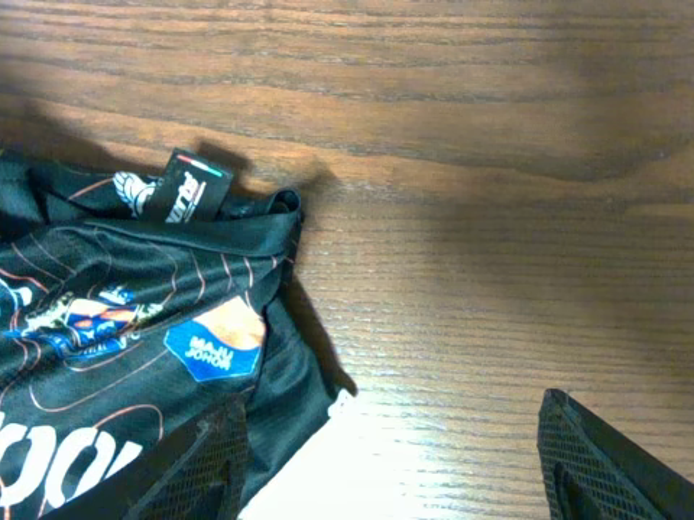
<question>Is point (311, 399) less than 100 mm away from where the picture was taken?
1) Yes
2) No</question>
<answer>2</answer>
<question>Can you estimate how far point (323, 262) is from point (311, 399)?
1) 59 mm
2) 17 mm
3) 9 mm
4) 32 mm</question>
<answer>1</answer>
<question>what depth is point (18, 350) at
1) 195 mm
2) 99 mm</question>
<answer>1</answer>
